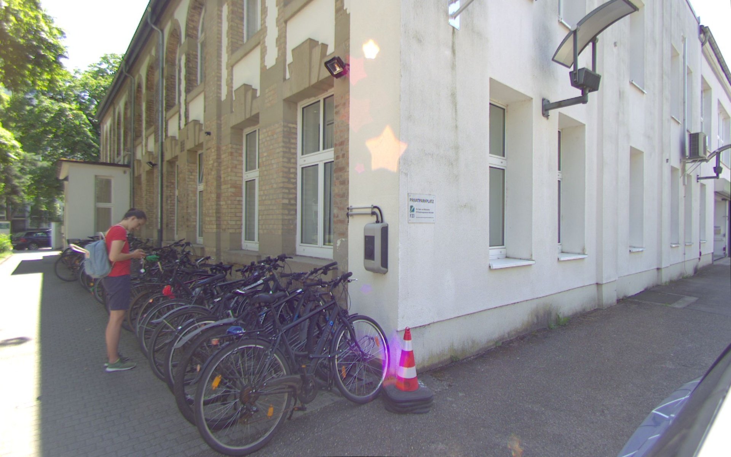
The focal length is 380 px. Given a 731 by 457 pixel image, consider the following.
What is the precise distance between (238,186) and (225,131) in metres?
1.09

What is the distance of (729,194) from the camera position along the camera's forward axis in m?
19.2

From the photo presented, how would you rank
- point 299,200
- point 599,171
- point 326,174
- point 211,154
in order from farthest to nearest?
point 211,154 → point 599,171 → point 299,200 → point 326,174

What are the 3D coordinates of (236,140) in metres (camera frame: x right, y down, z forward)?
(-2.42, -1.56, 7.35)

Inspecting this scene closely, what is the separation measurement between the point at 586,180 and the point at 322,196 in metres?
4.76

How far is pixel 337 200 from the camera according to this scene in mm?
4621

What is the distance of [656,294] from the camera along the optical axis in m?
8.52

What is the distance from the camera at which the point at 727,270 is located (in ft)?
45.4

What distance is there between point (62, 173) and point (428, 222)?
18.7 m

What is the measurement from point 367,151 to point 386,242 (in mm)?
985

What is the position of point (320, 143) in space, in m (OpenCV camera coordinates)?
(-0.59, -1.12, 5.43)

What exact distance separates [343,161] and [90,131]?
38.3m

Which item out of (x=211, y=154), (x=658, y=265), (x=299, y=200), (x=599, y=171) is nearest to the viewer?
(x=299, y=200)

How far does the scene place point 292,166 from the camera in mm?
5800

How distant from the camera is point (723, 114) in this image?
64.5ft

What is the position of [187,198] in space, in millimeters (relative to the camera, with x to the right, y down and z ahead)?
(-4359, -621, 9546)

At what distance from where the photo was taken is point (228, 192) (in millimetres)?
7355

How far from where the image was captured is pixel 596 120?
23.0ft

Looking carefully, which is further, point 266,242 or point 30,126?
point 30,126

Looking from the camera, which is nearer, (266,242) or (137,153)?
(266,242)

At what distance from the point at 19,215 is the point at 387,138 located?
63.0 m

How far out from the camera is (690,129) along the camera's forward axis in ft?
40.5
